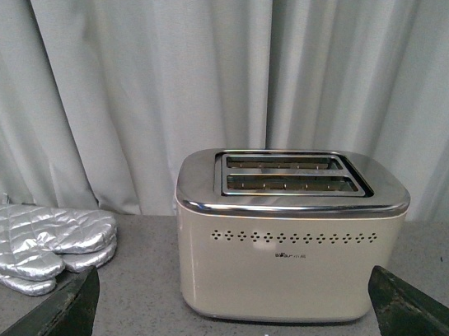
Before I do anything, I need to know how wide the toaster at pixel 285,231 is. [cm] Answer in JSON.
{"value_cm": 22.9}
